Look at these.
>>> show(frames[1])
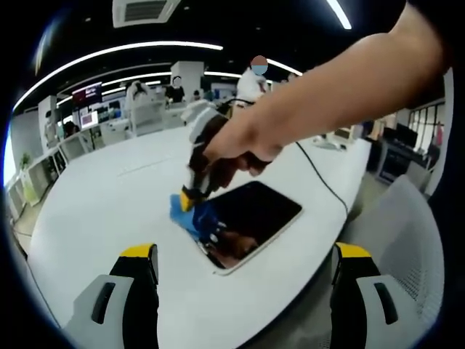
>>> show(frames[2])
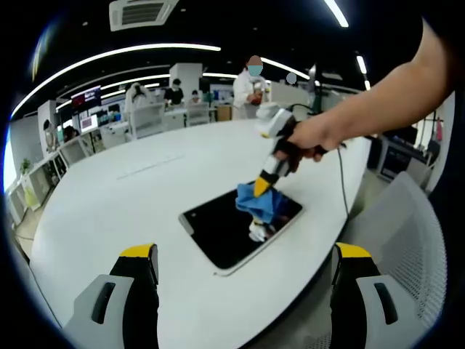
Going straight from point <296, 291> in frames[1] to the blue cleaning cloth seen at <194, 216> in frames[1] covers 20.4cm.
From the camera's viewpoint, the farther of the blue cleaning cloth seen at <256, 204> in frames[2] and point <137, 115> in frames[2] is point <137, 115> in frames[2].
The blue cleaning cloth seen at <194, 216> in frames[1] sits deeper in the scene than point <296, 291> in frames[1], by 8.5cm.
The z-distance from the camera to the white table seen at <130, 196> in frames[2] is 34.9cm.
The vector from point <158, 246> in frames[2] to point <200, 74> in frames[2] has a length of 655.5cm.
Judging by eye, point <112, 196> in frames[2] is 33.9cm from the camera.
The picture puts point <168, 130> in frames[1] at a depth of 101.0cm.
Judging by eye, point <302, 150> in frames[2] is 29.1cm from the camera.
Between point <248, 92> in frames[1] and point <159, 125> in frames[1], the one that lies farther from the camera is point <159, 125> in frames[1].
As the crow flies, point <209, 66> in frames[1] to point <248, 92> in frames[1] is 502.2cm.
